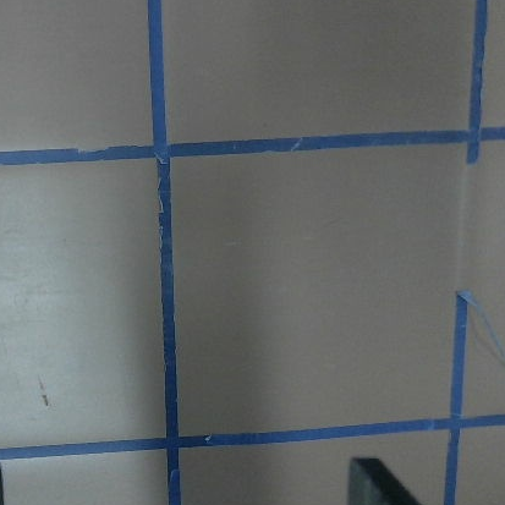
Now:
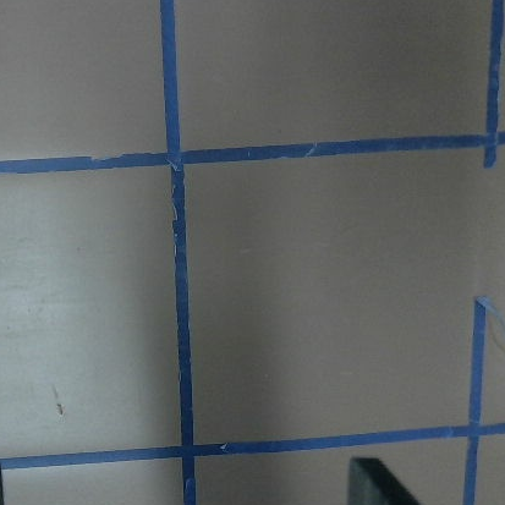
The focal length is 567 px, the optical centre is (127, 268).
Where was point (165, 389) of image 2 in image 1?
[150, 381]
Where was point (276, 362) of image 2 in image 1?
[261, 355]
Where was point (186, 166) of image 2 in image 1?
[172, 159]
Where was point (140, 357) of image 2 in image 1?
[125, 349]
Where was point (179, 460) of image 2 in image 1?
[163, 451]
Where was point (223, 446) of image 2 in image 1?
[207, 438]
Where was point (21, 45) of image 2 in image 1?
[8, 37]
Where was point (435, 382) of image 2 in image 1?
[418, 375]
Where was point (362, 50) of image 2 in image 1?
[347, 45]
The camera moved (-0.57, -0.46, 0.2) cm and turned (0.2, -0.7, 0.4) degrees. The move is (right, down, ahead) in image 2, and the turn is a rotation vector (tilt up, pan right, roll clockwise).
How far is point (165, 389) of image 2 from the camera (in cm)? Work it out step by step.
In image 1: (150, 381)
Lens distortion: small
Without the rotation = (150, 381) rotated by (-0.2, 0.7, -0.4) degrees = (158, 383)
Parallax in x = 158 - 165 = -7 px, too small to triangulate
Depth by eye: about 46.4 cm
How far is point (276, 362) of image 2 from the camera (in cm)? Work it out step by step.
In image 1: (261, 355)
Lens distortion: small
Without the rotation = (261, 355) rotated by (-0.2, 0.7, -0.4) degrees = (269, 356)
Parallax in x = 269 - 276 = -7 px, too small to triangulate
Depth by eye: about 46.3 cm
